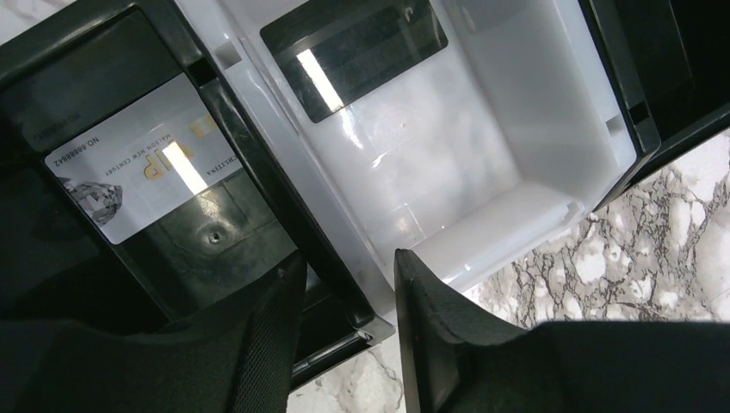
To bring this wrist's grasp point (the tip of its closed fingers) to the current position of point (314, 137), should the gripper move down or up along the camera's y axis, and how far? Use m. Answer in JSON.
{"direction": "up", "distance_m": 0.059}

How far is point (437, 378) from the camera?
6.0 centimetres

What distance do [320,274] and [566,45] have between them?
126mm

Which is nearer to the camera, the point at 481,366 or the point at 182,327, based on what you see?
the point at 481,366

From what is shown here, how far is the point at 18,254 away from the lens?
194 mm

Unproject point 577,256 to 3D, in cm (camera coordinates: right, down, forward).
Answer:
(13.6, 3.0, 24.2)

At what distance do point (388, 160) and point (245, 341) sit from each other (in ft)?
0.51

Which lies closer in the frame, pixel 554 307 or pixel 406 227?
pixel 406 227

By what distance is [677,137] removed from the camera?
0.18m

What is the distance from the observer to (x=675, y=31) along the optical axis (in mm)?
215

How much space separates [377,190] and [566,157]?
0.10m

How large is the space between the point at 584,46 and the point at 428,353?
13.1 centimetres

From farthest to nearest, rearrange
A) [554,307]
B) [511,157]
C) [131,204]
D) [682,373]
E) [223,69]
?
[554,307], [511,157], [131,204], [223,69], [682,373]

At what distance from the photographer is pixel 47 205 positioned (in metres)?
0.19

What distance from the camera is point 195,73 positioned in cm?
12.0

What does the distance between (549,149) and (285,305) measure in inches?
5.94

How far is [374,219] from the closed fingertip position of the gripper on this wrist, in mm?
71

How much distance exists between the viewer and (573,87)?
0.15m

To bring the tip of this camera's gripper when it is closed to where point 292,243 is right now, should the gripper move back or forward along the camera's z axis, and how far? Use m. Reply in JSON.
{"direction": "forward", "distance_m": 0.064}

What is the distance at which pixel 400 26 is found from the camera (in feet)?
0.65

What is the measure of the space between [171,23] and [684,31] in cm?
26.9

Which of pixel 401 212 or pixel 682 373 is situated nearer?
pixel 682 373

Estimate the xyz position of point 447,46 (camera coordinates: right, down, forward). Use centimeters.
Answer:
(4.3, -9.0, 20.3)

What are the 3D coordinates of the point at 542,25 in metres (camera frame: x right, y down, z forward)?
(0.067, -0.072, 0.144)

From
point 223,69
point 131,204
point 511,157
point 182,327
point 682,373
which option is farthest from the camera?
point 511,157

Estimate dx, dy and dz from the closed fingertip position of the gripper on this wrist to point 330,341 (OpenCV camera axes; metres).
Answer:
(-0.012, 0.047, 0.039)

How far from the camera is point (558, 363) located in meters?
0.03
